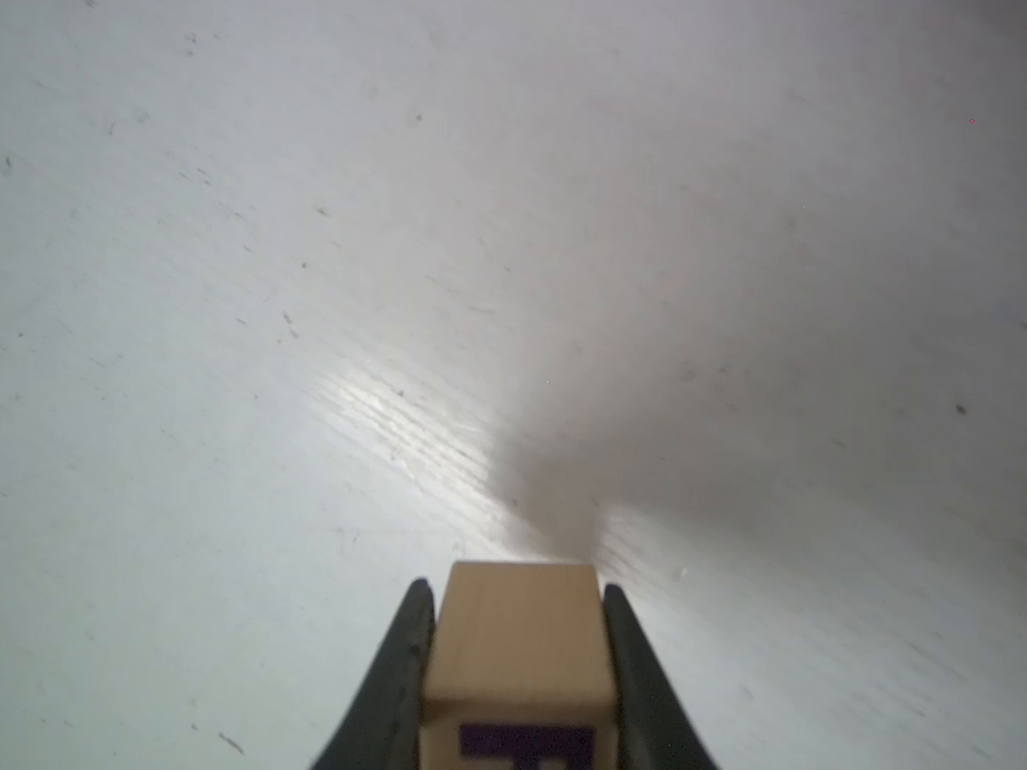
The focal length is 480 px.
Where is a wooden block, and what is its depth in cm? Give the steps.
Position in the image: (522, 673)
Endpoints: (427, 666), (612, 666)
Span in the image = 612 - 427 = 185 px
Real span ≈ 2.8 cm
Depth = focal length · real span / span in the image = 480 · 2.8 / 185 = 7.3 cm
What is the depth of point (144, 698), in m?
0.155
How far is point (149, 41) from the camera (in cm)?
11.1
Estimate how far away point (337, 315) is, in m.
0.116
